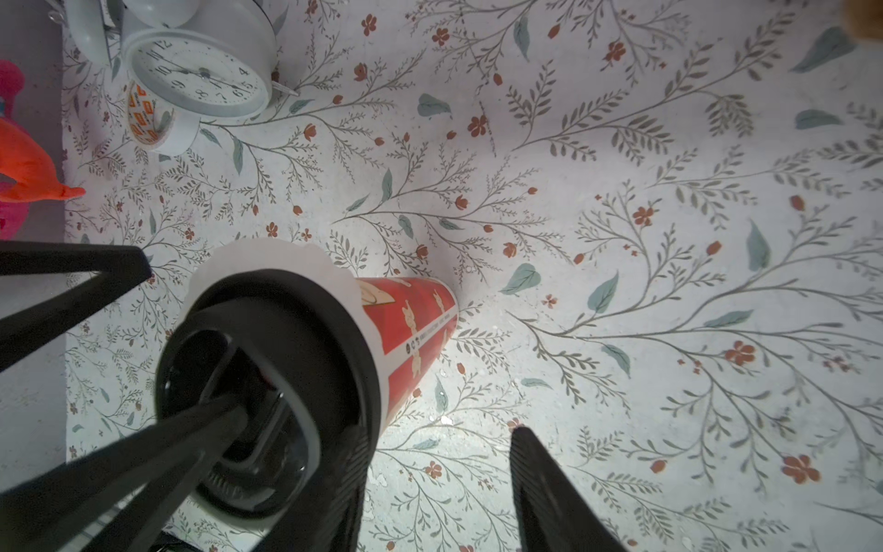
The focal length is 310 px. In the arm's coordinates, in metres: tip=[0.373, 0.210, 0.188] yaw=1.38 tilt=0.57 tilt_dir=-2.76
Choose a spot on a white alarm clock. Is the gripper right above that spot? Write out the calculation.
White alarm clock: pixel (203, 64)
Spot straight below the gripper: (507, 336)
Offset right in the picture ≈ -0.246 m
Offset up in the picture ≈ 0.215 m
Picture right, in the arm's axes = (cos(yaw), sin(yaw)) = (cos(1.38), sin(1.38)) = (0.190, 0.982)
Picture up, in the arm's axes = (-sin(yaw), cos(yaw)) = (-0.982, 0.190)
Move = offset right × picture right + offset up × picture up = -0.246 × (0.190, 0.982) + 0.215 × (-0.982, 0.190) = (-0.258, -0.201) m
Goal = tip + move = (0.373, 0.210) + (-0.258, -0.201) = (0.115, 0.009) m
Distance to move = √((-0.258)² + (-0.201)²) = 0.327 m
Lined up (within 0.02 m)? 0.327 ≥ 0.02, so no
